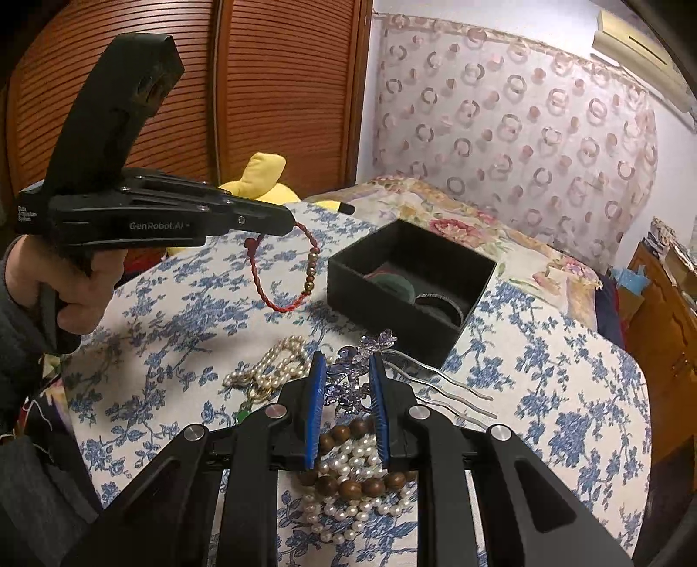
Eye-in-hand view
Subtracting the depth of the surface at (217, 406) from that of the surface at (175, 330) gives 5.1 cm.
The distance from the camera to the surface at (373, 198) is 115.5 cm.
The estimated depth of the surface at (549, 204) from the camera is 145.3 cm.
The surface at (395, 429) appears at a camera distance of 7.2 cm.
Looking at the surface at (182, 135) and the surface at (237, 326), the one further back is the surface at (182, 135).
